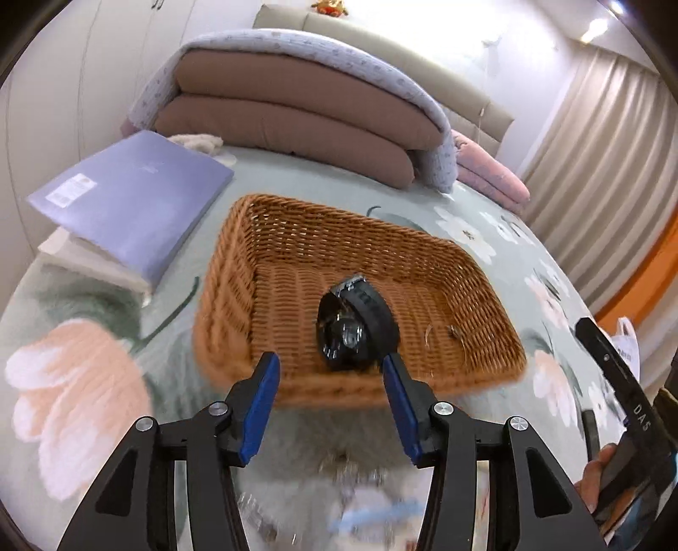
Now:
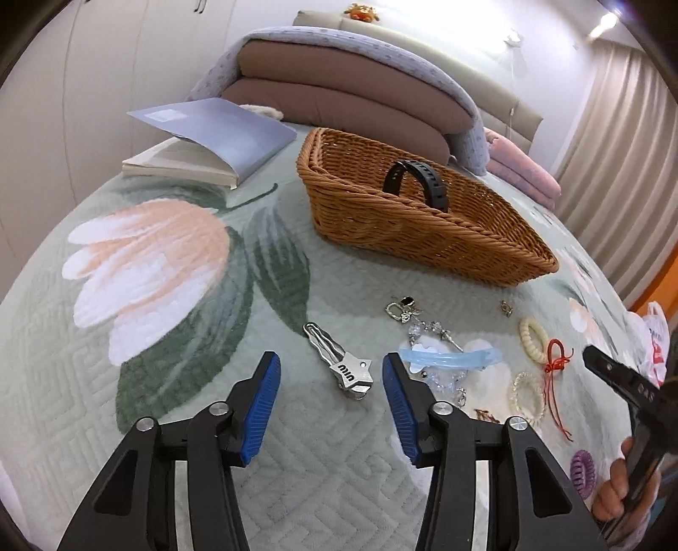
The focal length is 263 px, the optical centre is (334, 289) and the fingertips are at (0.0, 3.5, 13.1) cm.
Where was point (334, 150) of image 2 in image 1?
[265, 224]
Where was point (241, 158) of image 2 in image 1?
[152, 250]
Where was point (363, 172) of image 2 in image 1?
[303, 247]
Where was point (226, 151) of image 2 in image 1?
[132, 248]
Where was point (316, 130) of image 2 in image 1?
[242, 198]
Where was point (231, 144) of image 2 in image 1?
[139, 232]
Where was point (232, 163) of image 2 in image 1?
[139, 266]
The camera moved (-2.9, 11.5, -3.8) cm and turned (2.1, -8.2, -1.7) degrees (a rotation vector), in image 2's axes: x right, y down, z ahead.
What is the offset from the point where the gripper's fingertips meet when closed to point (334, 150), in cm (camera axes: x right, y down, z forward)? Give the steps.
Match in image 1: (265, 224)
Lens distortion: too large to triangulate
Depth by eye ≈ 28.8 cm
Right of the camera ≈ 0.0 cm
Down from the camera ≈ -17.1 cm
Offset = (right, down, depth) - fingertips = (0.0, -17.1, 28.8) - (0.0, 3.5, 13.1) = (0.0, -20.6, 15.7) cm
Would closing now pinch that exact spot? no
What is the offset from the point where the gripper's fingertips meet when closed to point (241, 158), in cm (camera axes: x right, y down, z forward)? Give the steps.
Match in image 1: (152, 250)
Lens distortion: too large to triangulate
Depth by eye ≈ 25.7 cm
Right of the camera ≈ -10.5 cm
Down from the camera ≈ -14.9 cm
Offset = (right, down, depth) - fingertips = (-10.5, -14.9, 25.7) - (0.0, 3.5, 13.1) = (-10.5, -18.4, 12.6) cm
Would closing now pinch that exact spot? no
